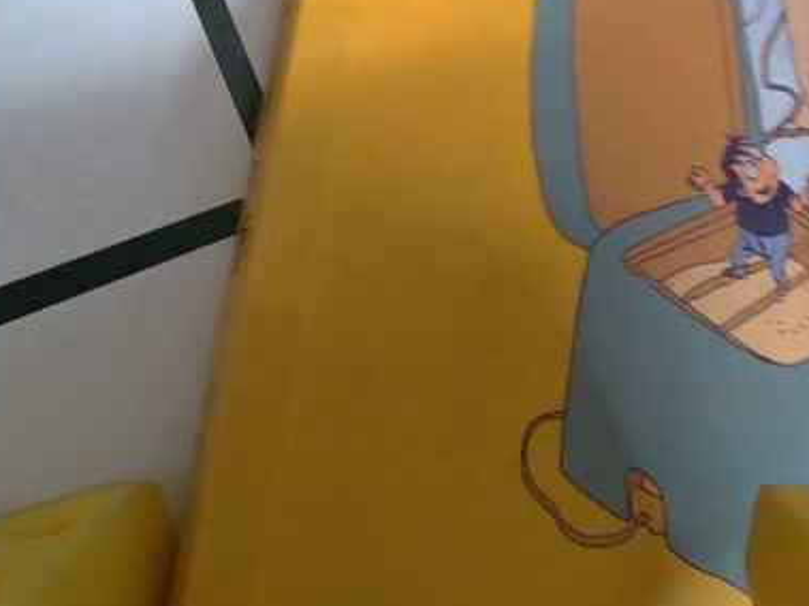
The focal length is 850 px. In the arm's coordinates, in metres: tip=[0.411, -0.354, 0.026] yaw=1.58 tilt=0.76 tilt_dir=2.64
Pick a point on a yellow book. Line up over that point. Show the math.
Yellow book: pixel (681, 35)
Where the gripper would land: (461, 523)
Error right in the image ≈ 0.033 m
Error up in the image ≈ 0.062 m
Image right, in the arm's axes = (cos(yaw), sin(yaw)) = (cos(1.58), sin(1.58)) = (-0.009, 1.000)
Image up, in the arm's axes = (-sin(yaw), cos(yaw)) = (-1.000, -0.009)
Move = error right × image right + error up × image up = 0.033 × (-0.009, 1.000) + 0.062 × (-1.000, -0.009) = (-0.062, 0.032) m
Goal = tip + move = (0.411, -0.354) + (-0.062, 0.032) = (0.349, -0.322) m
Distance to move = √((-0.062)² + 0.032²) = 0.070 m
Lined up already (within 0.02 m)? 0.070 ≥ 0.02, so no
